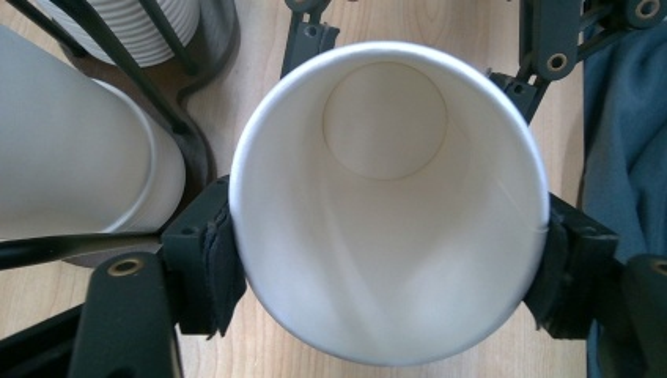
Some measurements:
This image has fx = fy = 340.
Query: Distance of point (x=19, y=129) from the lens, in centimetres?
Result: Approximately 8.7 cm.
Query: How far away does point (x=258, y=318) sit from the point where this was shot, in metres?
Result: 0.204 m.
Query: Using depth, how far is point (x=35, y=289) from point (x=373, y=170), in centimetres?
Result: About 20.2 cm, straight-line.
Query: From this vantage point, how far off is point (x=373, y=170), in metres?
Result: Point (x=373, y=170) sits about 0.135 m away.
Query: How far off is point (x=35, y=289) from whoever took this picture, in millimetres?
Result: Point (x=35, y=289) sits about 191 mm away.
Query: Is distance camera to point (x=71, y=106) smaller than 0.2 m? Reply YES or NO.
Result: YES
